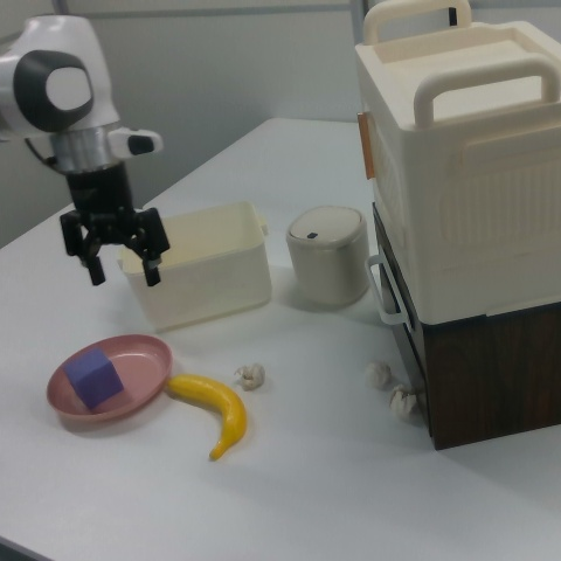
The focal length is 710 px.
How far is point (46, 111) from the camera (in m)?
0.772
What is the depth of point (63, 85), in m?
0.787
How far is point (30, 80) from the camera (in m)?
0.756
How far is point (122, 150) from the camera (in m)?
0.893
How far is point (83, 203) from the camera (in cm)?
90.1
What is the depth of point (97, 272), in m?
0.989
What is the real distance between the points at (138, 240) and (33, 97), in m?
0.237
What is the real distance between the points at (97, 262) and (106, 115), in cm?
21.7
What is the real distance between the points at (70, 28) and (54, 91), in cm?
10.2
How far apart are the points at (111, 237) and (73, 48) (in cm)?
24.3
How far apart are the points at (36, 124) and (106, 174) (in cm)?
13.0
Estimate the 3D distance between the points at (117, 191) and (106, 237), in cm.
7.3
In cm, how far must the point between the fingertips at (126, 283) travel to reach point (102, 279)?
4.4
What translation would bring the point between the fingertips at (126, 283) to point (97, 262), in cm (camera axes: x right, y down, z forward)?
-4.3, -2.9, 0.8
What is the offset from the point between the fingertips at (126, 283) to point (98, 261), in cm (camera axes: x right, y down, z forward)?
-4.3, -3.1, 1.1
